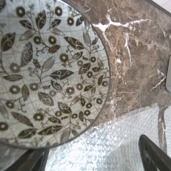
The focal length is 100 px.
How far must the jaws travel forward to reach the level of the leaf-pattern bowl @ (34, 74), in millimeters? 46 millimeters
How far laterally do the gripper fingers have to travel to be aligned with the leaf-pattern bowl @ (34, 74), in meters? left by 0.070 meters
